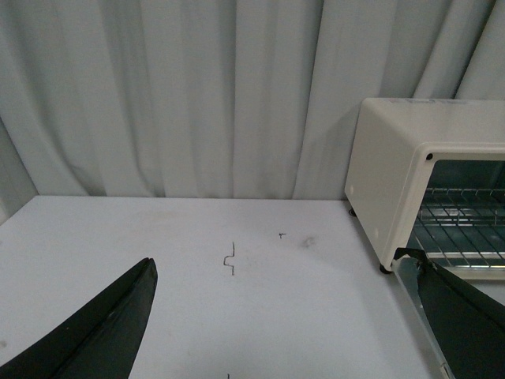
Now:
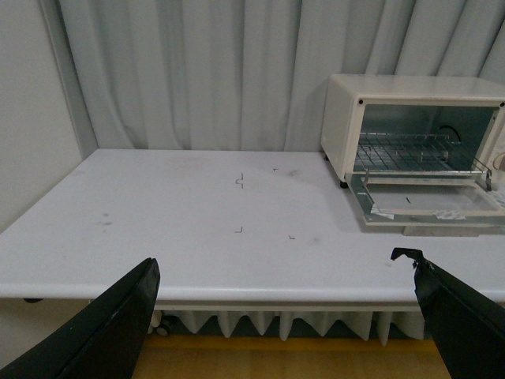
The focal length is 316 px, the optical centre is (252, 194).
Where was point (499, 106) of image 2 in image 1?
out of view
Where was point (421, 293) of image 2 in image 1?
on the gripper
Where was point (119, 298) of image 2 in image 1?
on the gripper
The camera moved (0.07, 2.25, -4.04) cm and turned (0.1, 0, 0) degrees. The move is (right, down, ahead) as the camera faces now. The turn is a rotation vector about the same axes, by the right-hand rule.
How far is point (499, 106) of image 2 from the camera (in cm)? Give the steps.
Same point in image 1: out of view, so can't triangulate
Estimated depth ≈ 54.5 cm
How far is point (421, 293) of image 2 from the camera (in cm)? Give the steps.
Same point in image 1: it moves with the camera, so can't triangulate
Estimated depth ≈ 10.4 cm
